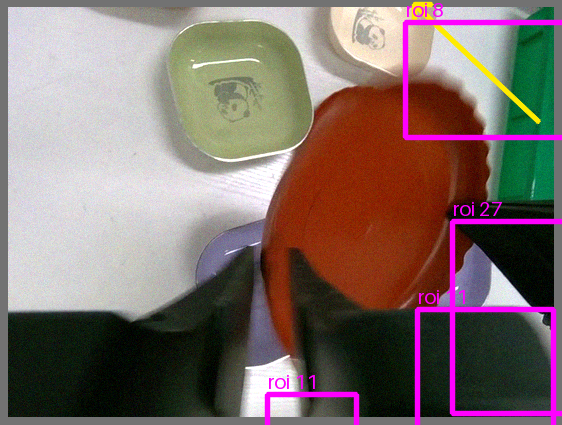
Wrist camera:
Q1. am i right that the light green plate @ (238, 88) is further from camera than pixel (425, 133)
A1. Yes.

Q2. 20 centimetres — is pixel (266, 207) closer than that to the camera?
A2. No.

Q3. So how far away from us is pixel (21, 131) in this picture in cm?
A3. 30.6 centimetres.

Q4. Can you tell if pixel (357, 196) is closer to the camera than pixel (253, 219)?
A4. Yes.

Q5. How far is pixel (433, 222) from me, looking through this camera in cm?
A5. 22.3 centimetres.

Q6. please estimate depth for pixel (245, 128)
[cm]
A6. 37.3 centimetres.

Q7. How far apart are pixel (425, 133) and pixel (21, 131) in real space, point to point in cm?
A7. 34.7 centimetres.

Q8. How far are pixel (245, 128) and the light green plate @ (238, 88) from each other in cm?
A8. 4.6 centimetres.

